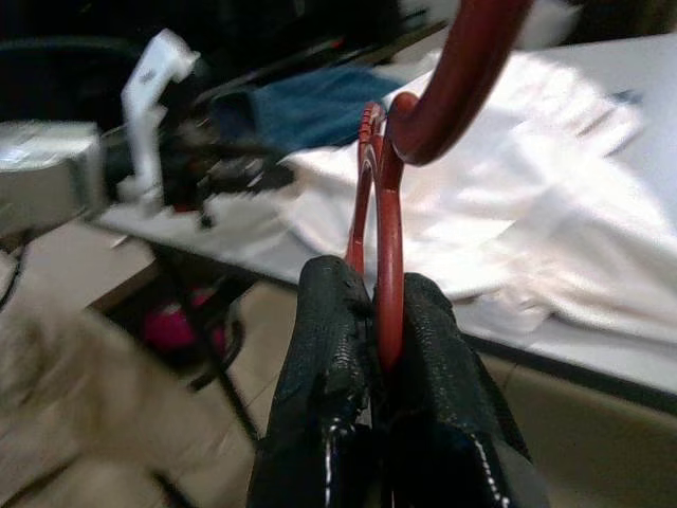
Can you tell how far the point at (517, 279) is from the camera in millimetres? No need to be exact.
240 millimeters
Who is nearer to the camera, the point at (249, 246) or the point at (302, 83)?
the point at (249, 246)
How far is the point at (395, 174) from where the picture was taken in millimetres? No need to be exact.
73 millimeters
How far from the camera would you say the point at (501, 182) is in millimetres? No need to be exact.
288 millimeters
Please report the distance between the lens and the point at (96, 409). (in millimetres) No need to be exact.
486 millimeters
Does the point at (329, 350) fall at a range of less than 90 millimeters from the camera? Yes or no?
yes
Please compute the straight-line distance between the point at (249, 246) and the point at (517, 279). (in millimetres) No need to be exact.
228 millimeters
